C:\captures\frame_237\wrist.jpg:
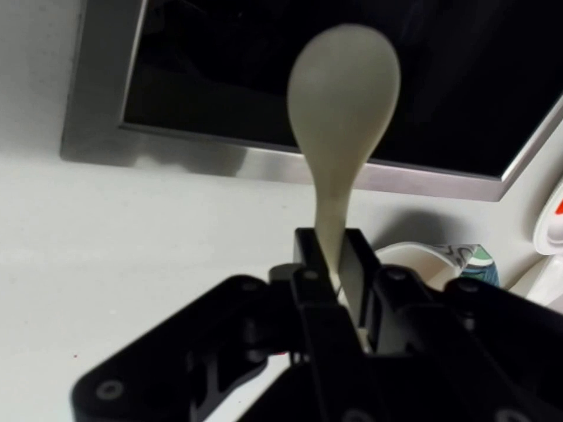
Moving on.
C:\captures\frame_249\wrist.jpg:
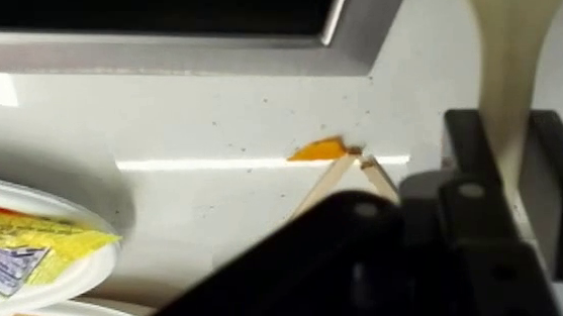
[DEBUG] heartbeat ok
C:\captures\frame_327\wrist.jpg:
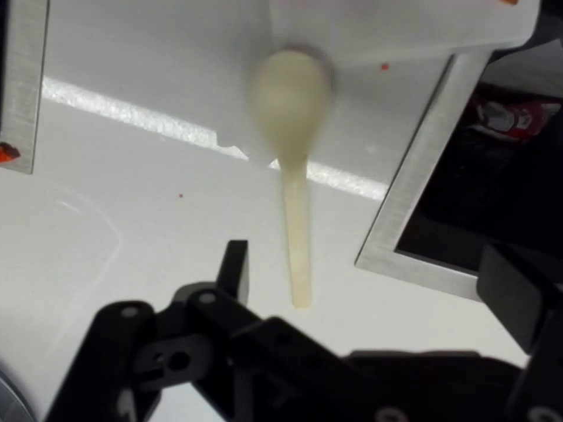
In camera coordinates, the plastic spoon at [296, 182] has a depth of 22.5 cm.
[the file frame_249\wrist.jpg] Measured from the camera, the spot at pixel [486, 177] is 13.2 cm away.
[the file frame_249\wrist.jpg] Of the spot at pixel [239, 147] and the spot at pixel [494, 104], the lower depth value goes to the spot at pixel [494, 104].
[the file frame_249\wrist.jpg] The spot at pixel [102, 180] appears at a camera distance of 27.9 cm.
